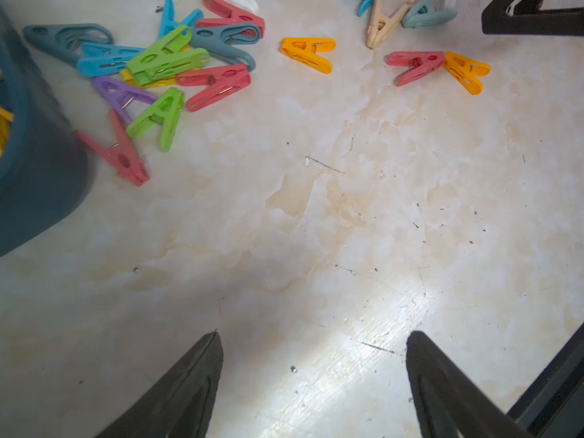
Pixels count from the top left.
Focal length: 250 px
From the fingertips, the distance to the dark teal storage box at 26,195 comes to 16.0 cm.
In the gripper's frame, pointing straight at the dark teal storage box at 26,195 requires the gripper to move up.
